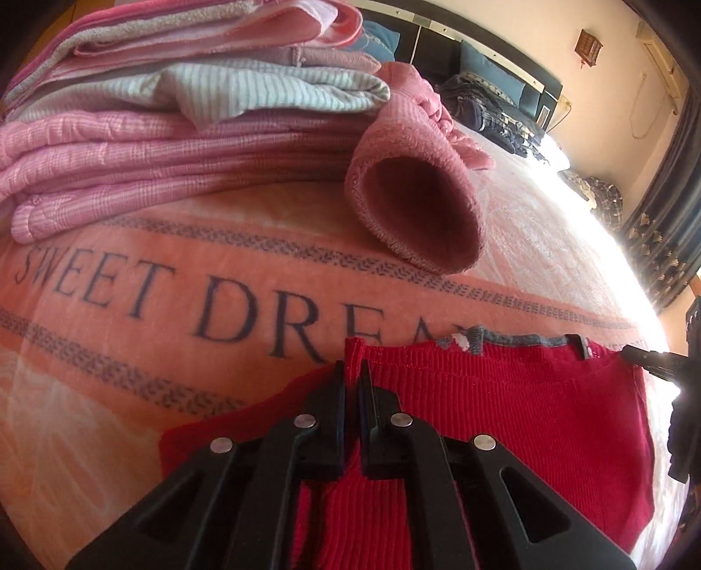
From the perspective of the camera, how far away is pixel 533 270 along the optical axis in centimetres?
25.4

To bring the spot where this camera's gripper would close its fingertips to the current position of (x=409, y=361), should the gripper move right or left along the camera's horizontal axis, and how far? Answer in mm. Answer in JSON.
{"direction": "right", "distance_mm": 32}

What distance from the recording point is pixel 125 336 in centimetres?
10.4

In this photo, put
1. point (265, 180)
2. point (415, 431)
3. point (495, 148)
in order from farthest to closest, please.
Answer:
point (495, 148)
point (265, 180)
point (415, 431)

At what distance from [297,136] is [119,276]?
0.536 ft

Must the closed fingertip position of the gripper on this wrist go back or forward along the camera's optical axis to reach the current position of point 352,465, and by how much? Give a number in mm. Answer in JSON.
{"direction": "back", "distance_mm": 32}

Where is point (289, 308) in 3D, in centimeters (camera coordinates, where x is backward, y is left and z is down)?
(-14.7, 3.3, 0.6)

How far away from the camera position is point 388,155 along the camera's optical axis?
13.1 cm

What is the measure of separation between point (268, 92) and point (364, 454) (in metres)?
0.189

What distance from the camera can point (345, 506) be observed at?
0.288 ft

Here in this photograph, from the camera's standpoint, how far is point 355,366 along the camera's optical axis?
0.120 m

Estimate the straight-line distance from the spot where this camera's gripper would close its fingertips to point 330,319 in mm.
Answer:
31

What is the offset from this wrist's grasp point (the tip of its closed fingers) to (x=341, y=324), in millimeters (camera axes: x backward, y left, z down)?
(-20, 4, -20)

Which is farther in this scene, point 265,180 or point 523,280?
point 523,280

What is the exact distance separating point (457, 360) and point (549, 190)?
2.595 ft

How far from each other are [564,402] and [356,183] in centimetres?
21.5

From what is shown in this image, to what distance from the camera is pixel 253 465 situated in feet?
0.207

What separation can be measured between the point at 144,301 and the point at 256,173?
137 millimetres

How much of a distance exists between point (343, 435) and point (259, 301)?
0.306 feet

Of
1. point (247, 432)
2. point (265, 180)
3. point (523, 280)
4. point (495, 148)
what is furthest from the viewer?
point (495, 148)

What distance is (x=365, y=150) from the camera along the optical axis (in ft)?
0.447

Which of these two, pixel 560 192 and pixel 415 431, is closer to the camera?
pixel 415 431

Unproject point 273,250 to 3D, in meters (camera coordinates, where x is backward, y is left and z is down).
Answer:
(-0.168, 0.050, -0.031)

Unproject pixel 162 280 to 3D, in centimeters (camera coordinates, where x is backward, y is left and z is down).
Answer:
(-13.0, 11.1, -1.0)

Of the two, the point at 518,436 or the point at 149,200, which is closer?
the point at 518,436

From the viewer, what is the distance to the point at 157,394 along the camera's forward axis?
0.317 ft

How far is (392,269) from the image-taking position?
0.609 ft
